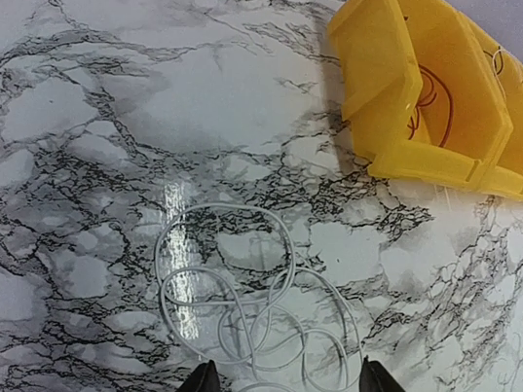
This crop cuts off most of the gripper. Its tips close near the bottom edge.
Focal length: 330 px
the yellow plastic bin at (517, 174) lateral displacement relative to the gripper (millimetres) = right: 236
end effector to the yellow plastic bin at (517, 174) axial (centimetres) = 20.7
